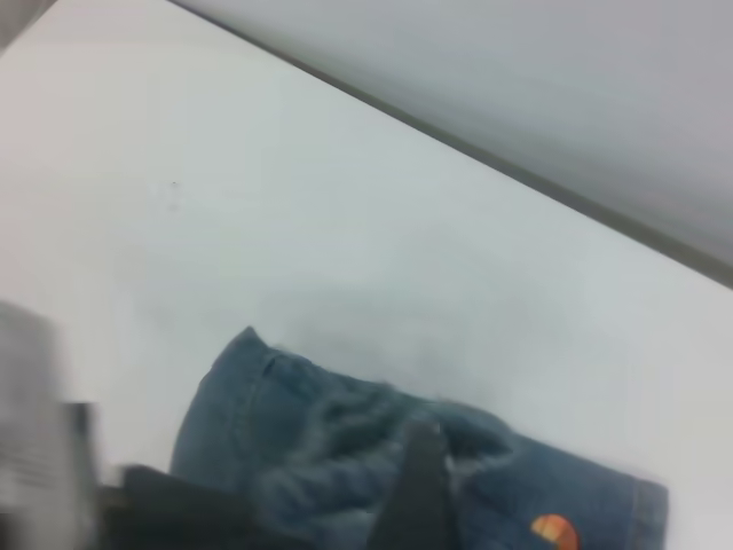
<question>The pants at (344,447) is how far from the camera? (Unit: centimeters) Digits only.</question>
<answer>44.0</answer>
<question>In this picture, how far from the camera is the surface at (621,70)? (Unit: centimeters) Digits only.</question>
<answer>42.8</answer>
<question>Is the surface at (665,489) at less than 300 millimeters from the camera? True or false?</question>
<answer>false</answer>
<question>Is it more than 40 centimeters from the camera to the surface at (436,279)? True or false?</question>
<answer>true</answer>
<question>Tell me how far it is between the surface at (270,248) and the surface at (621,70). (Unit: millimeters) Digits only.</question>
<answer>281</answer>
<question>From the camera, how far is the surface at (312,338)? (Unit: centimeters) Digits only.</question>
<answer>50.6</answer>
